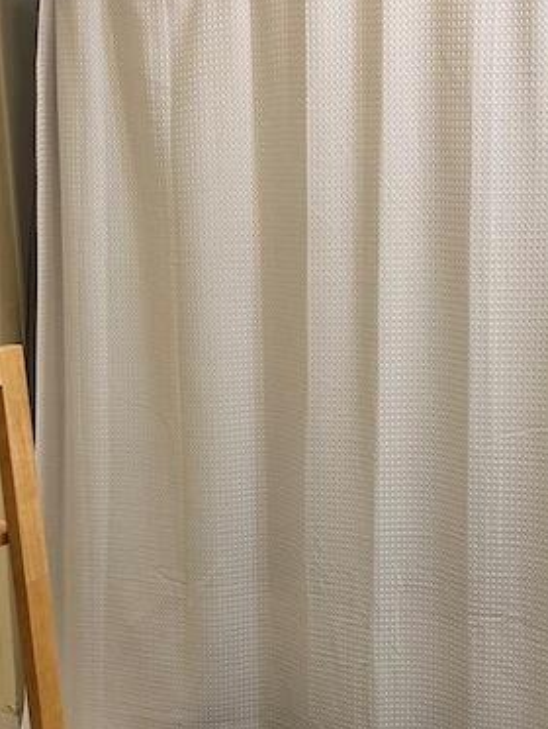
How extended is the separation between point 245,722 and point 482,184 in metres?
1.25

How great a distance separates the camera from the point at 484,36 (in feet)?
7.31

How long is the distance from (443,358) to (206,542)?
2.14 ft

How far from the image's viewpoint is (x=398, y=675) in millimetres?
2447

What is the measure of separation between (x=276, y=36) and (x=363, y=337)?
0.61 meters

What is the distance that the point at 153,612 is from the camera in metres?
2.71

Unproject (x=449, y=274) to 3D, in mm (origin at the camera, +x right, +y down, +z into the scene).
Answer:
(326, -166, 2341)

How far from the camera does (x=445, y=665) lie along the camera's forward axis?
2.43 meters

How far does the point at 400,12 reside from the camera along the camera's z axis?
7.53 feet

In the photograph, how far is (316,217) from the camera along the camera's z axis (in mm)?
2422

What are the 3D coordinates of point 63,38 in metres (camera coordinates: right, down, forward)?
(-0.44, -0.68, 2.66)

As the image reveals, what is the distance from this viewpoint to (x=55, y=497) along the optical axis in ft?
9.21

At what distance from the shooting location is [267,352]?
259 cm

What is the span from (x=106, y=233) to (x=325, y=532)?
78 centimetres

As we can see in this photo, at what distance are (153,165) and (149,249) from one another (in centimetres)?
17

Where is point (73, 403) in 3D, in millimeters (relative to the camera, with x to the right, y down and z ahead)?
(-432, 86, 2719)

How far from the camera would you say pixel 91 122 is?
2.64 meters

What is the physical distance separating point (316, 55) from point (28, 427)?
1.21 m
